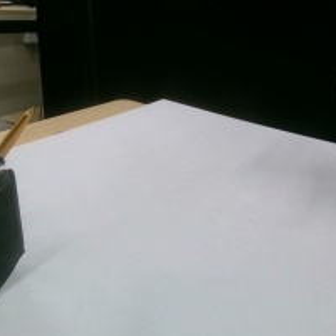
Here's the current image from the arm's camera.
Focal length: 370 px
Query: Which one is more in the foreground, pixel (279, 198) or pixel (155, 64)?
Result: Pixel (279, 198)
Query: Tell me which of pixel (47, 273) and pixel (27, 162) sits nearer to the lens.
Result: Pixel (47, 273)
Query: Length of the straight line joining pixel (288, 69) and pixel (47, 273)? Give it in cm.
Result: 117.3 centimeters
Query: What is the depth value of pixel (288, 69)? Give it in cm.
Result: 124.7 centimeters
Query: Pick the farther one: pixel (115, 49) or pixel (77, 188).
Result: Pixel (115, 49)
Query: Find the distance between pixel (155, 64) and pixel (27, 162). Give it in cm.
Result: 121.3 centimeters
